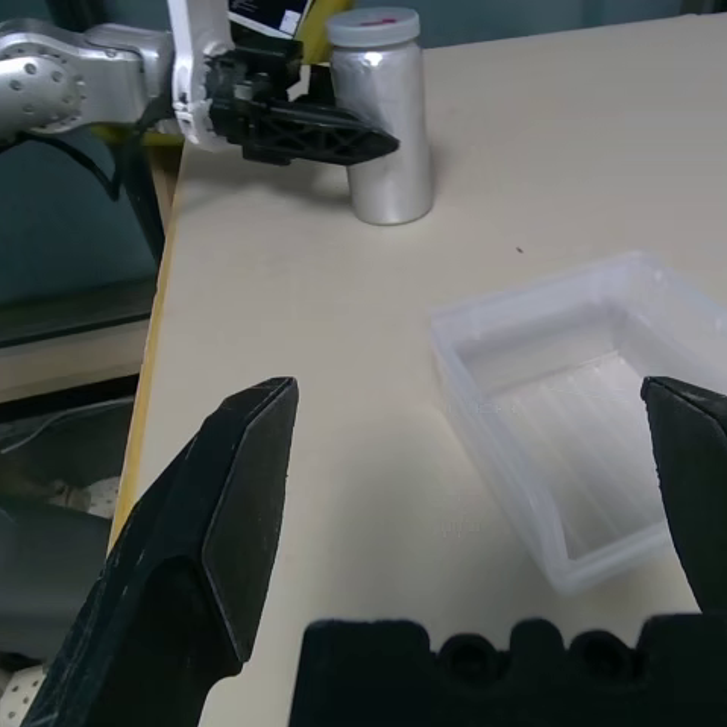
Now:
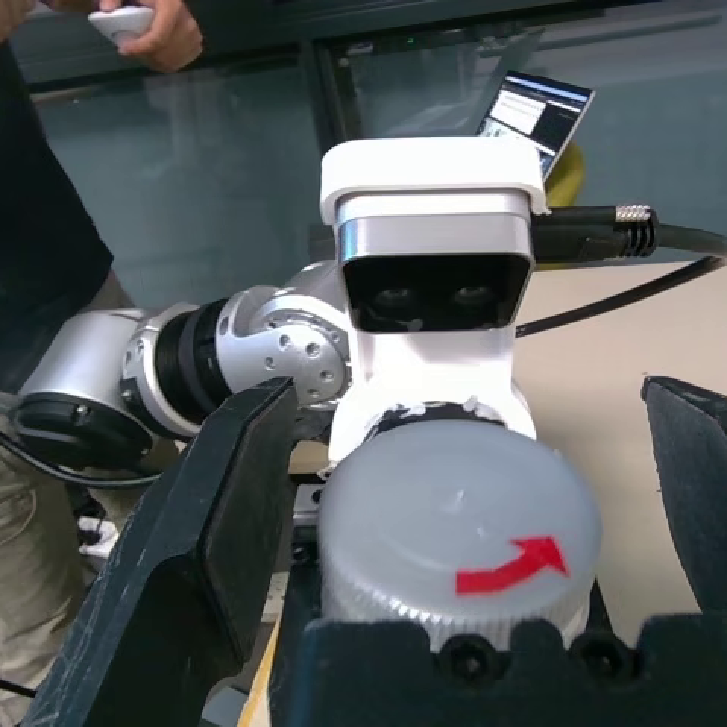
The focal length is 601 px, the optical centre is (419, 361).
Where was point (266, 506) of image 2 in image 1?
on the gripper
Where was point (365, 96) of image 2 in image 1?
out of view
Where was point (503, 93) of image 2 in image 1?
out of view
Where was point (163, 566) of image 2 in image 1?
on the gripper
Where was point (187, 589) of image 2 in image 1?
on the gripper
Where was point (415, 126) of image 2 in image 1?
out of view
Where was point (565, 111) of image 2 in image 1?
out of view
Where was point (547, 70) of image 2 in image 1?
out of view
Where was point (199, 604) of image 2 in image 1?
on the gripper
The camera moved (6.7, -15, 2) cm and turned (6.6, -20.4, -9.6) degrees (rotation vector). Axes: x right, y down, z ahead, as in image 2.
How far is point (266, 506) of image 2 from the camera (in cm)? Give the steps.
Same point in image 1: it moves with the camera, so can't triangulate
Depth by eye: about 10.5 cm
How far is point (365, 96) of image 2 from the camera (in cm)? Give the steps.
Same point in image 1: out of view, so can't triangulate
Depth by eye: about 108.3 cm
